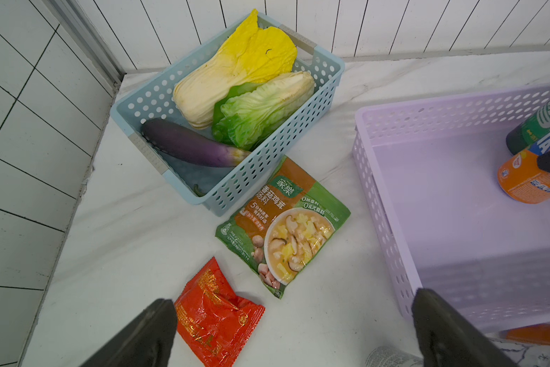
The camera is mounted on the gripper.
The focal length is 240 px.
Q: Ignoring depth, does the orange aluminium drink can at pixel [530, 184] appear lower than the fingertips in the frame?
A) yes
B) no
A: B) no
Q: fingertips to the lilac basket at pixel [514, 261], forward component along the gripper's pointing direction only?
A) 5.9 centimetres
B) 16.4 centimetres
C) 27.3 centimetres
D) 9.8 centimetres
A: B) 16.4 centimetres
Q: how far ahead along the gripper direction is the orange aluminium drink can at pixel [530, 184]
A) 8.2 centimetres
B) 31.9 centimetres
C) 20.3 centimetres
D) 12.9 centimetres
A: C) 20.3 centimetres
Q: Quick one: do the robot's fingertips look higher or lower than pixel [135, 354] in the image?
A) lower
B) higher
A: B) higher
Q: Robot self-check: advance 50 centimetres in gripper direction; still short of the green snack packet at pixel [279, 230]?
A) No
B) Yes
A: A) No
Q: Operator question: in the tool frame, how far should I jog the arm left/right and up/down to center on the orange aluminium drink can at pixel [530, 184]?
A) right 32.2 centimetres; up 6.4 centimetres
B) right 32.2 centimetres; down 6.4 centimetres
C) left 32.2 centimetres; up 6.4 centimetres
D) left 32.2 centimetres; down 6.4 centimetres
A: B) right 32.2 centimetres; down 6.4 centimetres
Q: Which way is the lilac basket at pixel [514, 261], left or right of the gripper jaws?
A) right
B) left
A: A) right
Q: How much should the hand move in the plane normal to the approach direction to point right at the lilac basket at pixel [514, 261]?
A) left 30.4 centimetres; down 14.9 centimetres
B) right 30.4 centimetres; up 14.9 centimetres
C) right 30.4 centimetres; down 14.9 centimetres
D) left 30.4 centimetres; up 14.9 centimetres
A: C) right 30.4 centimetres; down 14.9 centimetres
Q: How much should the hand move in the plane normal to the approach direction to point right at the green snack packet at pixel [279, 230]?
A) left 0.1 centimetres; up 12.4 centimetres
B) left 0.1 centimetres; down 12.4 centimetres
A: B) left 0.1 centimetres; down 12.4 centimetres
